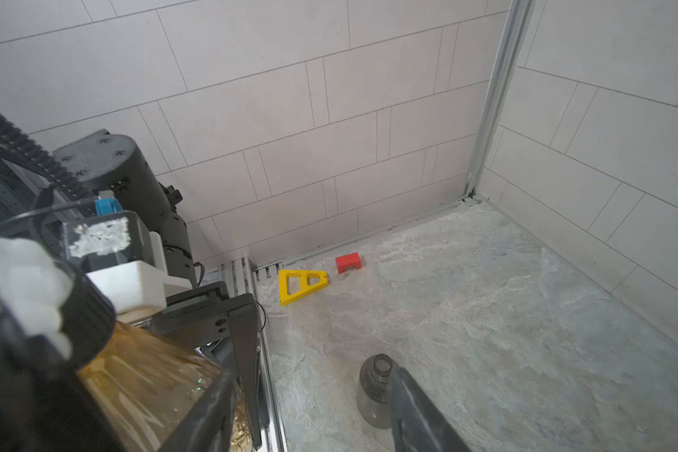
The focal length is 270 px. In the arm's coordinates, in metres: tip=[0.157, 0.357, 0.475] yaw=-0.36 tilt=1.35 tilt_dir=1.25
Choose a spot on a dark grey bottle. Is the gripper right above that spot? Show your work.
Dark grey bottle: at (373, 394)
Going straight down, the gripper lands: below the image
Gap right in the image ~ 0.040 m
Gap up in the image ~ 0.123 m
Image right, in the arm's axes = (cos(yaw), sin(yaw)) = (cos(-0.36), sin(-0.36)) = (0.936, -0.352)
Image up, in the arm's axes = (-sin(yaw), cos(yaw)) = (0.352, 0.936)
Move = gap right * image right + gap up * image up = 0.040 * (0.936, -0.352) + 0.123 * (0.352, 0.936) = (0.081, 0.101) m
New position = tip + move = (0.157, 0.357) + (0.081, 0.101) = (0.238, 0.458) m
Length of the move = sqrt(0.081**2 + 0.101**2) = 0.129 m
Lined up (within 0.02 m)? 0.129 >= 0.02, so no
